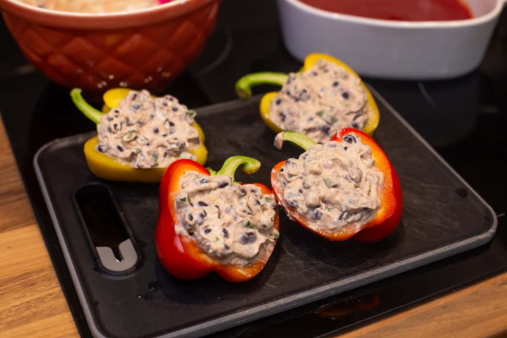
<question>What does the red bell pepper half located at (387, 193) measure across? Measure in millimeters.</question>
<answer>Just about 73 millimetres.</answer>
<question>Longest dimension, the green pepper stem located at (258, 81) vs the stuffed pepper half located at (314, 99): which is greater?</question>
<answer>The stuffed pepper half is bigger in reality.</answer>
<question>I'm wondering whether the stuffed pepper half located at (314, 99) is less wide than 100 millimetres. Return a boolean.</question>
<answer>True</answer>
